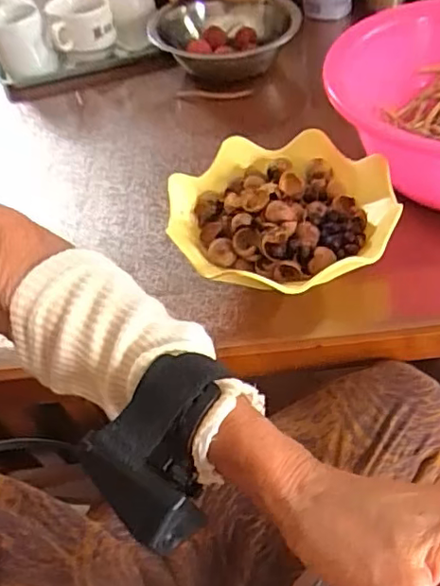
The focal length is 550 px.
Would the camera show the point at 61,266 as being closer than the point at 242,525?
Yes

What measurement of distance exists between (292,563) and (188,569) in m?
0.09

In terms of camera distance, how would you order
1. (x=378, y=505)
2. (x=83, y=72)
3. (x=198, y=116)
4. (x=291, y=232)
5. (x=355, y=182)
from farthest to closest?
(x=83, y=72), (x=198, y=116), (x=355, y=182), (x=291, y=232), (x=378, y=505)

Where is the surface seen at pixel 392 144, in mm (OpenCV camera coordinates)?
(152, -122, 494)

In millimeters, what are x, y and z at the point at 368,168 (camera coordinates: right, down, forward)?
(142, -110, 534)

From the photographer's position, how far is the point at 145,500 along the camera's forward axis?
0.26 m

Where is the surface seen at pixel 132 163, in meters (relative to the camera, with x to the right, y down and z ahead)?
(-0.091, -0.136, 0.716)

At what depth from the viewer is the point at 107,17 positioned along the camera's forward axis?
0.88m

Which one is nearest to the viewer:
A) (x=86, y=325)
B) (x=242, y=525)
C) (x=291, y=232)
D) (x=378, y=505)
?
(x=378, y=505)

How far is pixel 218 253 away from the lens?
1.622 feet

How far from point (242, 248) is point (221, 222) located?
0.05m

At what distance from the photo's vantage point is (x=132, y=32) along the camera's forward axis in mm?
920

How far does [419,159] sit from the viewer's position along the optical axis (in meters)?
0.49

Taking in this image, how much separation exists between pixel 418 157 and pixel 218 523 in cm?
34.9

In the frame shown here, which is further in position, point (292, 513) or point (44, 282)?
point (44, 282)

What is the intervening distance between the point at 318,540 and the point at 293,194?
0.37 metres

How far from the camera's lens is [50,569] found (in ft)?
1.01

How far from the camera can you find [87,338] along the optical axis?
0.929 ft

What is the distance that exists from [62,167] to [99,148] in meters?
0.06

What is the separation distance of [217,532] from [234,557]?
0.94 inches

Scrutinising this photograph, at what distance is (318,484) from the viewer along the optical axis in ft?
0.70

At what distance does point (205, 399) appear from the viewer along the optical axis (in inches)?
9.75

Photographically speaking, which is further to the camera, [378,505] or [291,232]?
[291,232]
